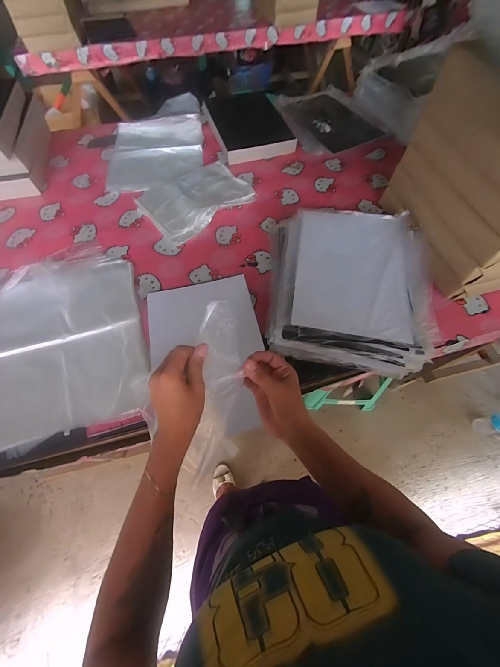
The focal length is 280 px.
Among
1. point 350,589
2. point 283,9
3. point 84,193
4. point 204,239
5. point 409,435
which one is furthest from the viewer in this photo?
point 283,9

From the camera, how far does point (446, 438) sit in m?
1.46

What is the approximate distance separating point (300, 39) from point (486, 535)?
297.3 cm

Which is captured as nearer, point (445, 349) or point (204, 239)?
point (445, 349)

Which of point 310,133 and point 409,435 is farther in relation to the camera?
point 409,435

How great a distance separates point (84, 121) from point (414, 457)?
3.16 metres

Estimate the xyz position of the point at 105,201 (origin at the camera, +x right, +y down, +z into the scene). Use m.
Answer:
(-0.478, -0.436, 0.917)

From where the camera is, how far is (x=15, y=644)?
3.569 ft

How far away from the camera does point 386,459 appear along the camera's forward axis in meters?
1.40

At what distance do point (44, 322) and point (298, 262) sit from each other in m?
0.65

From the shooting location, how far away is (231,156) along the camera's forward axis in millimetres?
1031

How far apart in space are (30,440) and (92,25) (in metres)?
2.60

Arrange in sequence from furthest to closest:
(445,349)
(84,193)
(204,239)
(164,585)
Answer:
(84,193) → (204,239) → (445,349) → (164,585)

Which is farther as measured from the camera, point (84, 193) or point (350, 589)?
point (84, 193)

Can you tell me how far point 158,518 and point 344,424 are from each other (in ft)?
4.18

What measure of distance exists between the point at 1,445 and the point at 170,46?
2315 millimetres

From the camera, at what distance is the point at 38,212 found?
89.1 cm

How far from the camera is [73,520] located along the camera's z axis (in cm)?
124.2

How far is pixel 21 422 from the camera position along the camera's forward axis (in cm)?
56.6

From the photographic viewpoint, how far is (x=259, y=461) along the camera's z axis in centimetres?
135.8

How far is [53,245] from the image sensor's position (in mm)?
826

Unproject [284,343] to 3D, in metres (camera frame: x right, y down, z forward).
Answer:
(0.074, 0.023, 0.600)

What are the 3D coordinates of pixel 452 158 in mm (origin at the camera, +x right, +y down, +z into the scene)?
(459, -398, 629)
